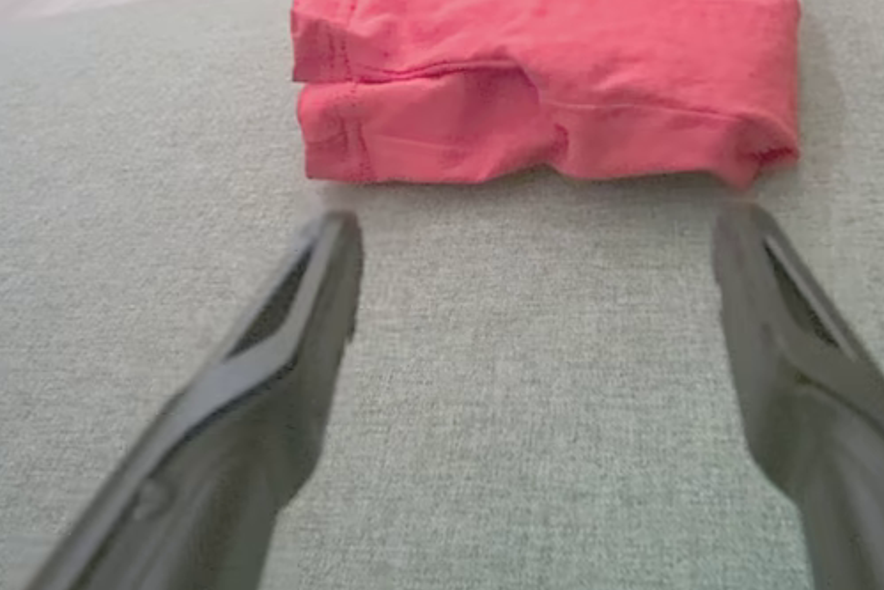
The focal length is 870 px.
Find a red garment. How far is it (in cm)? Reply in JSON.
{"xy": [567, 39], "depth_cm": 23.3}
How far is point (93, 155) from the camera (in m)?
0.332
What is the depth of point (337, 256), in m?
0.101
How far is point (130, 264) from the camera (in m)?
0.268
